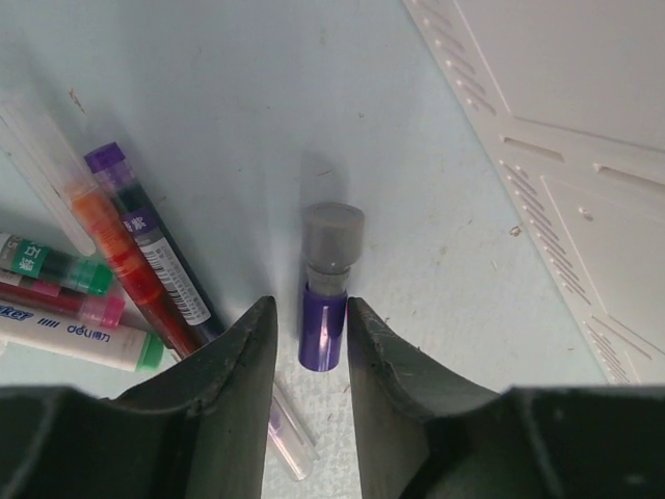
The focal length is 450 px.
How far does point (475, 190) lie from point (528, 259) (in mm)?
38

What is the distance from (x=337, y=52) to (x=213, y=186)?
0.169 feet

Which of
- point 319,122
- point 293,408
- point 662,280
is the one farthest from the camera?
point 293,408

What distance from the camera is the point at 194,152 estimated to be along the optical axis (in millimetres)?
125

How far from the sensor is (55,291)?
0.125 meters

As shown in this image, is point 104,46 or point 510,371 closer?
point 104,46

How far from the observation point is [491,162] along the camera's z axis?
0.486 ft

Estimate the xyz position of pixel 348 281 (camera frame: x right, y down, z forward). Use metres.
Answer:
(0.005, 0.011, 0.154)

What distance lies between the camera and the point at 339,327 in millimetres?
150

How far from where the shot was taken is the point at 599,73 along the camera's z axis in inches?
3.06

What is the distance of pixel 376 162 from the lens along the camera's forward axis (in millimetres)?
139

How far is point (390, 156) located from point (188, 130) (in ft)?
0.198

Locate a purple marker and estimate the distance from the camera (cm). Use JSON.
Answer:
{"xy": [324, 333], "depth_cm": 14.8}

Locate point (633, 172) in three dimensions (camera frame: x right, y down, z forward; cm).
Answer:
(5.7, -1.5, 8.7)

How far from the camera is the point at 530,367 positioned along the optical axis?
0.192 m

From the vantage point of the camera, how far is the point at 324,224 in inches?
5.24

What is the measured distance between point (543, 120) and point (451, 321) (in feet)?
0.293

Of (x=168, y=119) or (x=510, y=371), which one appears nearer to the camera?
(x=168, y=119)
